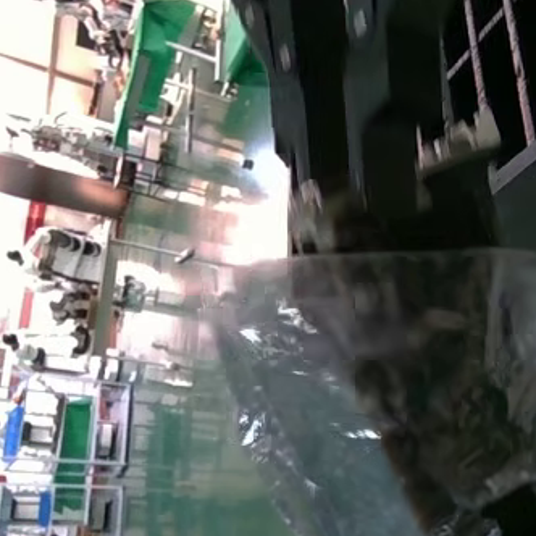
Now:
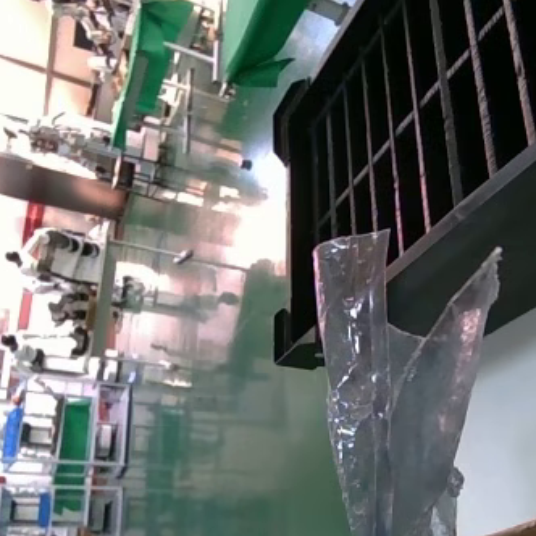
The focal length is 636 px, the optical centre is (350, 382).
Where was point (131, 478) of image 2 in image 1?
[131, 477]
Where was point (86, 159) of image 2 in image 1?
[88, 158]
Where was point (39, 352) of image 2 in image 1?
[40, 351]
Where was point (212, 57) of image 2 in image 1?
[214, 57]
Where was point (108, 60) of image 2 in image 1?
[111, 59]
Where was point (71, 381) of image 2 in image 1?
[72, 380]
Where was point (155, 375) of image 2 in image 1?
[156, 374]
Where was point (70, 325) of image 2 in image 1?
[71, 324]
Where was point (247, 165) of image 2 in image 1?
[249, 165]
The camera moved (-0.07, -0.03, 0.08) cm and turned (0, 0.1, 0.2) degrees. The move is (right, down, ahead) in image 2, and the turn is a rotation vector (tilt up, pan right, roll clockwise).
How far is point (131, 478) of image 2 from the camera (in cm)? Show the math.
Same point in image 1: (131, 477)
Lens distortion: small
With the camera's turn undone = (131, 477) rotated by (0, -0.1, -0.2) degrees = (130, 478)
Parallax in x = 130 − 131 = -1 px, too small to triangulate
Estimated depth ≈ 592.0 cm
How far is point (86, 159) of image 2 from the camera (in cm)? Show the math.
Same point in image 1: (88, 158)
Lens distortion: small
With the camera's turn undone = (88, 158) rotated by (0, -0.1, -0.2) degrees = (86, 159)
Parallax in x = 86 − 86 = 0 px, too small to triangulate
Estimated depth ≈ 579.8 cm
